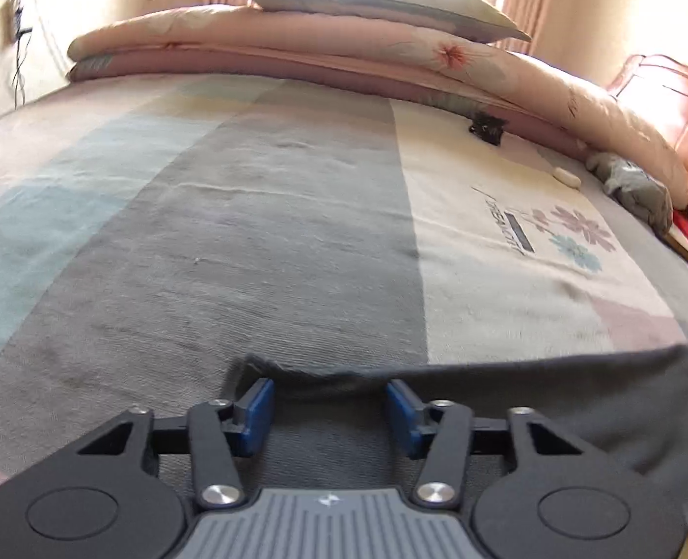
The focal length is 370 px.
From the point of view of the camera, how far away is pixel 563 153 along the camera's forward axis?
2.529ft

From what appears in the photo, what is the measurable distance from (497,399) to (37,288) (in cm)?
27.7

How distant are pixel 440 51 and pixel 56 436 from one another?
859 millimetres

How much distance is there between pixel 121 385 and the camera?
144mm

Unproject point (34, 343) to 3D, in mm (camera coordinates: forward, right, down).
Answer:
(146, -170, 32)

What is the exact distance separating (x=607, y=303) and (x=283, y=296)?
29.4 centimetres

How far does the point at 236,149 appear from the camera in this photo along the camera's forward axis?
0.371 m

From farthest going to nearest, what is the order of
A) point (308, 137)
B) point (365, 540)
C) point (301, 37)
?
1. point (301, 37)
2. point (308, 137)
3. point (365, 540)

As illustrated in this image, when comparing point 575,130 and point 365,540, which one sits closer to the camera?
point 365,540

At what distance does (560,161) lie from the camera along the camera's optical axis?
690 millimetres

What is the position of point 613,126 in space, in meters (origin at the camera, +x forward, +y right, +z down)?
(0.700, 0.702, -0.408)

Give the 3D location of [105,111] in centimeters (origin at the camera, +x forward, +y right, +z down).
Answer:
(46.1, -38.4, -28.2)

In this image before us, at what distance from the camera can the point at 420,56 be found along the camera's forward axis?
680 mm

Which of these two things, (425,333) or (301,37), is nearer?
(425,333)

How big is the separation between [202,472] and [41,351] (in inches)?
6.06

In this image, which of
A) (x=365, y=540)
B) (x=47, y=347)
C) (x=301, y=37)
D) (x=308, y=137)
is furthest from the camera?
(x=301, y=37)

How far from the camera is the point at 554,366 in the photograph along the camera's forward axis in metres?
0.182

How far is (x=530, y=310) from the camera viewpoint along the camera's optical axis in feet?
0.796

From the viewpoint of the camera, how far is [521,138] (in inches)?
29.93

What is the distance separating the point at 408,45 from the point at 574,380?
0.747 metres

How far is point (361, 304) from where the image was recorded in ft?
0.700

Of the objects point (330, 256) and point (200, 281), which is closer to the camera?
point (200, 281)

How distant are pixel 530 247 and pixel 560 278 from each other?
4.7cm
